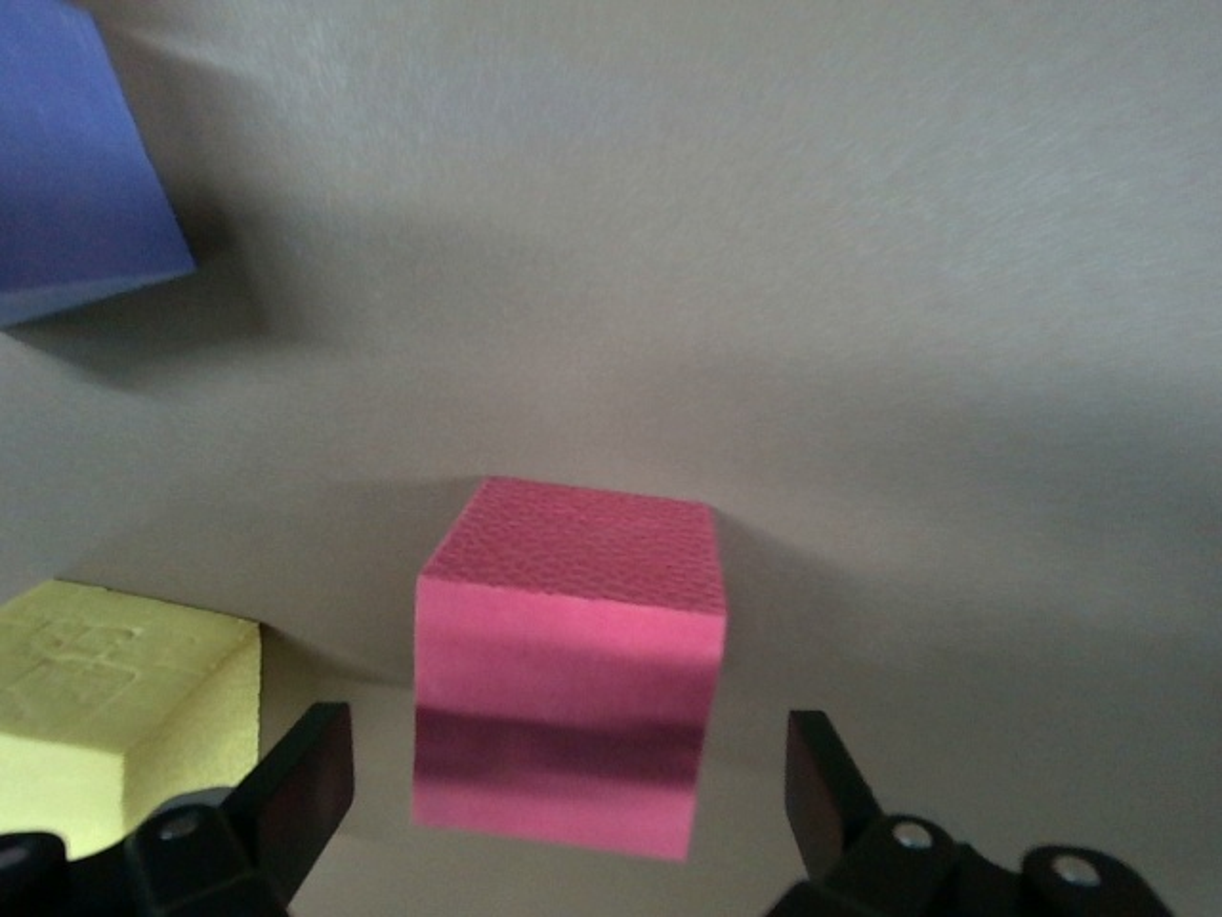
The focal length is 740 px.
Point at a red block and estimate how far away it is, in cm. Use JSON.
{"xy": [568, 669], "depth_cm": 13.6}
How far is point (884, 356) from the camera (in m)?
0.180
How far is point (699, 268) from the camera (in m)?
0.176
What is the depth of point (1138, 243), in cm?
16.9
